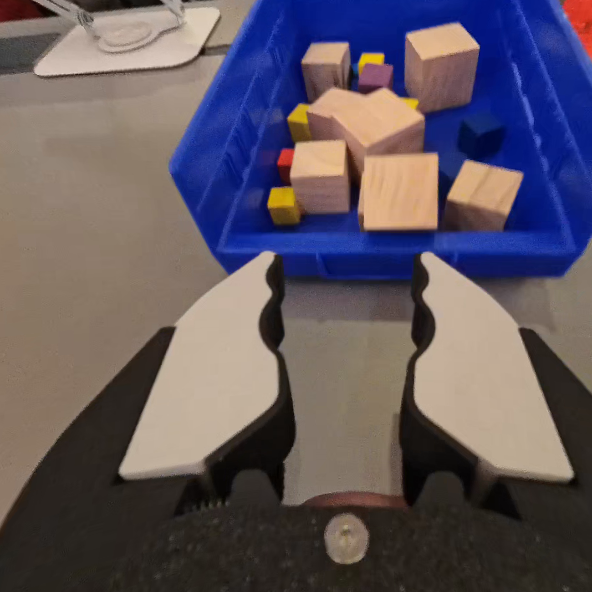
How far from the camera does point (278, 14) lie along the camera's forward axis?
319 mm

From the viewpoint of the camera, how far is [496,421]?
6.5cm

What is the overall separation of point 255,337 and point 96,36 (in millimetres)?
660

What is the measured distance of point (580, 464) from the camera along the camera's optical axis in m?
0.056

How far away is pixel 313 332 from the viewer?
23.8 cm

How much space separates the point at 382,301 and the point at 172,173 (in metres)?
0.143

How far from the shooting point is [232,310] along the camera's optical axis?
10.1cm

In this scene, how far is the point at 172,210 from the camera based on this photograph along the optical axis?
0.332 m

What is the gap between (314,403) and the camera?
214mm

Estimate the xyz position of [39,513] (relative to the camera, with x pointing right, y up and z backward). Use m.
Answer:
(-0.037, -0.032, -0.063)

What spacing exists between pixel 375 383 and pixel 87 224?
11.10 inches

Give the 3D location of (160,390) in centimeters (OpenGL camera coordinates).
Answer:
(-2.6, -1.9, -8.0)

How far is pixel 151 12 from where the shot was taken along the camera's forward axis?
0.586 m

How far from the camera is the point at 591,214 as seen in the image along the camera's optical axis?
156 mm

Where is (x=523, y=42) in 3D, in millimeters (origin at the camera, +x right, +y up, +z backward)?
(171, 191, -245)

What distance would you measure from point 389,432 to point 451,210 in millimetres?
143
